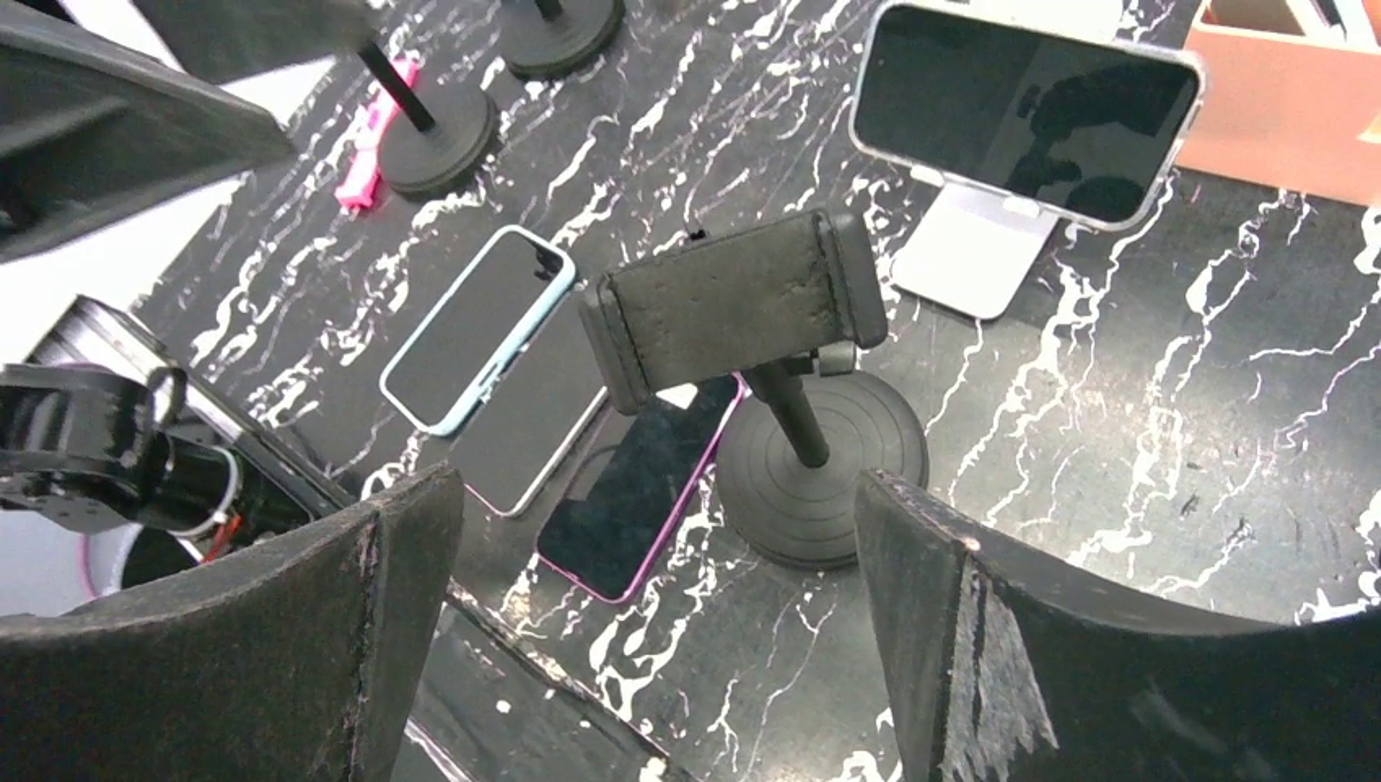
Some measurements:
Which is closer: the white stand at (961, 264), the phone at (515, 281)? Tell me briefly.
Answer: the white stand
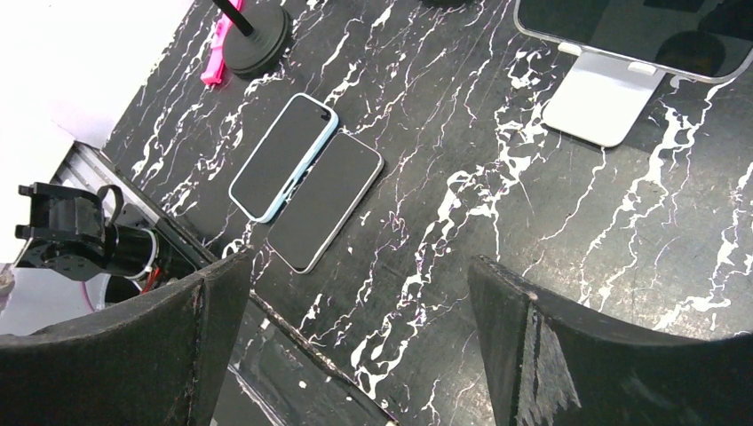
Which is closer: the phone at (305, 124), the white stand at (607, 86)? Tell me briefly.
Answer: the white stand
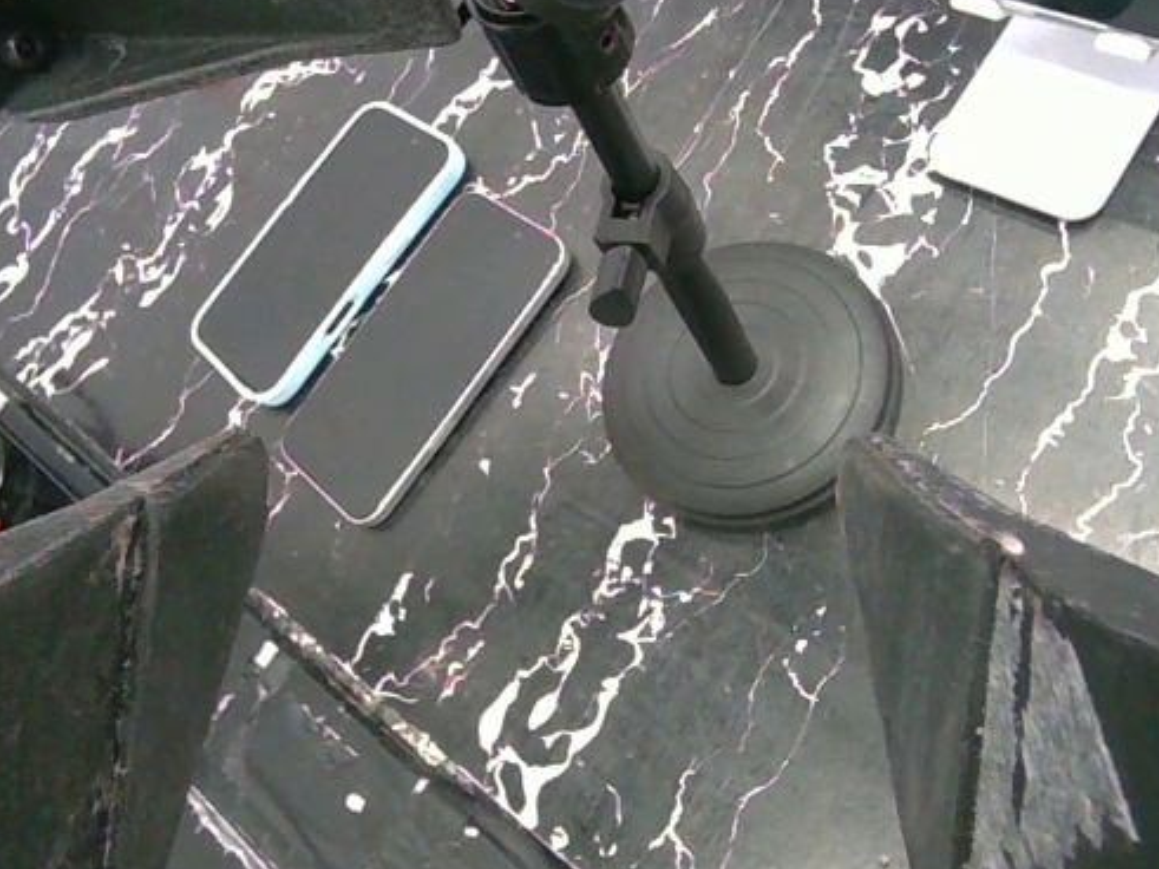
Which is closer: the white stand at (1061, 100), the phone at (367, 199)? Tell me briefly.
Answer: the white stand
